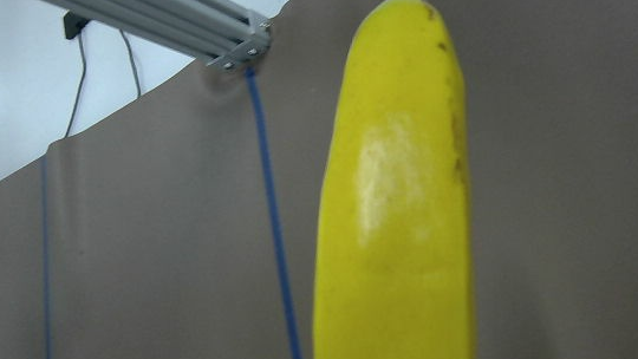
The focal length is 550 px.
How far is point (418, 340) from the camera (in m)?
0.098
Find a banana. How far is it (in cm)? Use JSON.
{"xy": [392, 313], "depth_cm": 9.9}
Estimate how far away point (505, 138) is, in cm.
36.5
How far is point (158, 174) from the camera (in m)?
0.571
